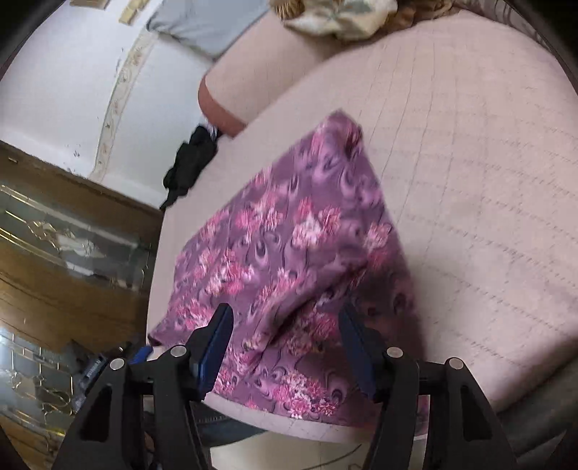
| relative depth point (x=164, y=204) wrt point (x=402, y=298) | 75.8 centimetres |
| measured distance point (x=339, y=414) to point (x=164, y=204) | 103.2 centimetres |
| point (x=426, y=156) camera range | 17.2 centimetres |
| point (x=146, y=225) z-depth | 115.3 centimetres |
| foreground pick, point (x=336, y=147) vs point (x=339, y=414) | point (x=339, y=414) |
| direct distance point (x=402, y=298)–point (x=107, y=289) | 125.9 centimetres |
| point (x=107, y=289) depth estimate | 87.8 centimetres |
